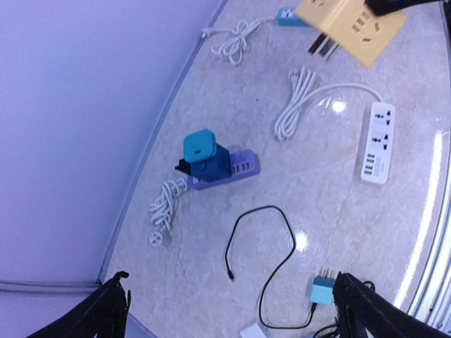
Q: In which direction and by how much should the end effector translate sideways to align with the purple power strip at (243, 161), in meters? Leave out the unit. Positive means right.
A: 0.035
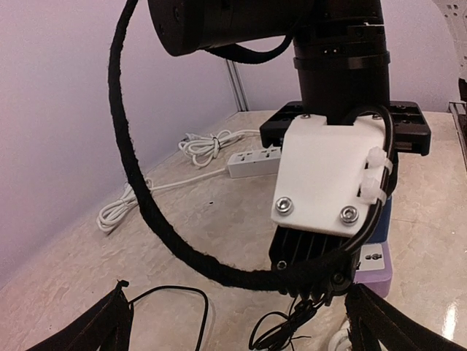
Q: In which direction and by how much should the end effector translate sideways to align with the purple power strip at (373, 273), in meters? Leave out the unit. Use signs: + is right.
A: 0.130
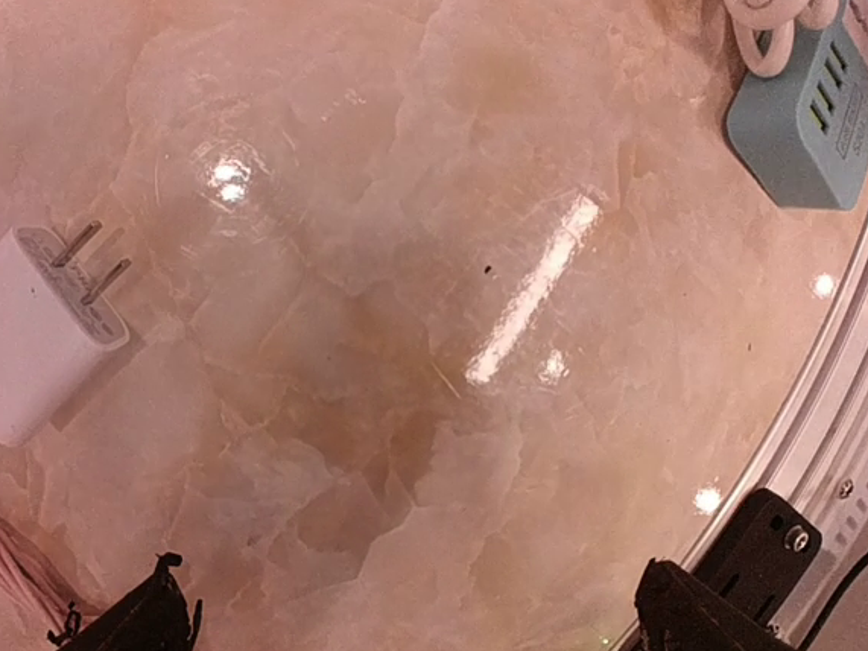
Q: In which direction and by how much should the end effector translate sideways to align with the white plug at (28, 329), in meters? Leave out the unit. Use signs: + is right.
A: -0.091
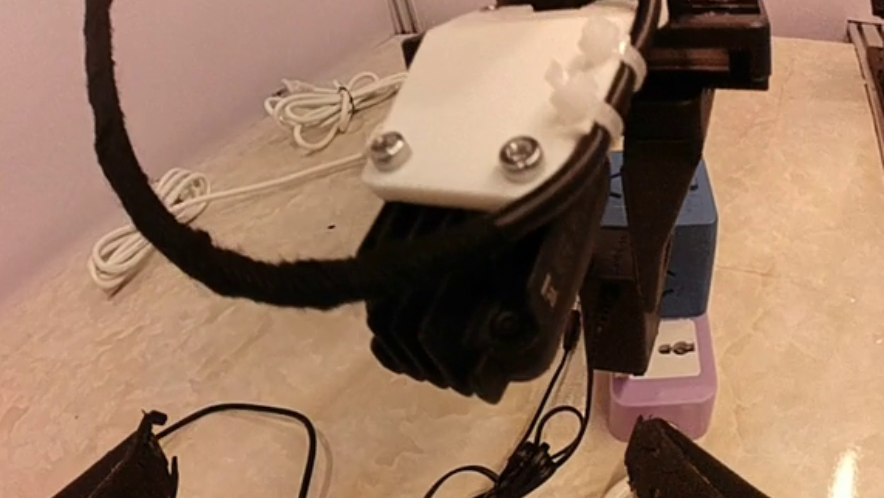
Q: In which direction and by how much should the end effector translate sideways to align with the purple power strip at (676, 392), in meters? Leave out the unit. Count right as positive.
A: 0.120
